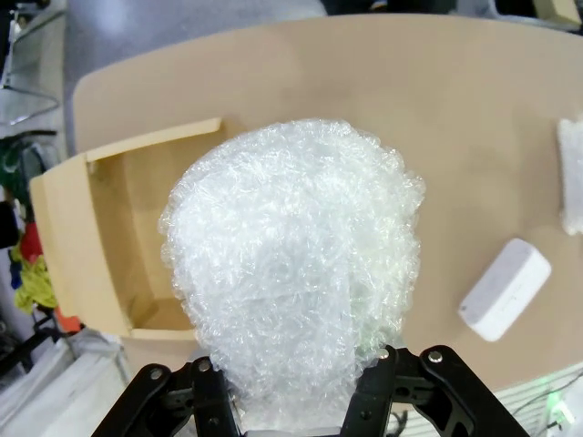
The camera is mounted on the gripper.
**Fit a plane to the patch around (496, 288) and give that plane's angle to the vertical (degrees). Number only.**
1

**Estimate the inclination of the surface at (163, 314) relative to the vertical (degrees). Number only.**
1

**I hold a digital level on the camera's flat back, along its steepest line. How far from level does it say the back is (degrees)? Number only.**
12

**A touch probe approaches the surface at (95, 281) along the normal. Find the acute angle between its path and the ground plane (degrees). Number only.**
82

